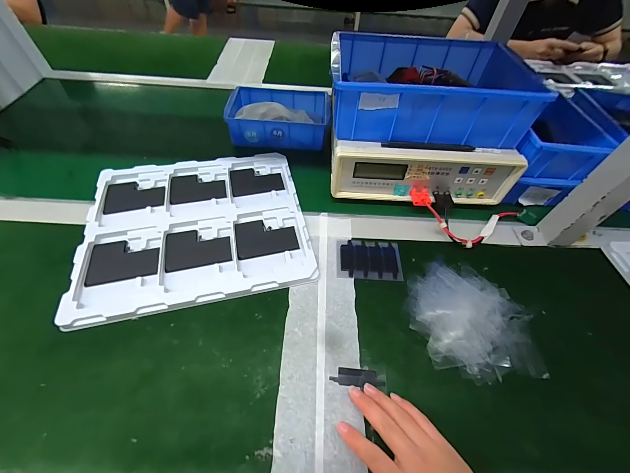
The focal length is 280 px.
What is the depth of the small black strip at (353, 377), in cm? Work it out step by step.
Endpoints: (329, 377), (385, 383)
Real size ≈ 6.4 cm
Apparent size = √((385 − 329)² + (383 − 377)²) = 56 px
Depth = focal length × real size / apparent size = 280 × 6.4 / 56 = 32.0 cm
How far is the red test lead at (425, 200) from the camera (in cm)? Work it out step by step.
Endpoints: (412, 187), (519, 215)
Real size ≈ 18.4 cm
Apparent size = √((519 − 412)² + (215 − 187)²) = 111 px
Depth = focal length × real size / apparent size = 280 × 18.4 / 111 = 46.4 cm
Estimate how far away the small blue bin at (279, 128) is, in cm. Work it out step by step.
Endpoints: (223, 115), (329, 121)
Real size ≈ 21.9 cm
Apparent size = √((329 − 223)² + (121 − 115)²) = 106 px
Depth = focal length × real size / apparent size = 280 × 21.9 / 106 = 57.8 cm
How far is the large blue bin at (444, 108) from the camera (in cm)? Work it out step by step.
Endpoints: (332, 85), (556, 97)
Real size ≈ 36.1 cm
Apparent size = √((556 − 332)² + (97 − 85)²) = 224 px
Depth = focal length × real size / apparent size = 280 × 36.1 / 224 = 45.1 cm
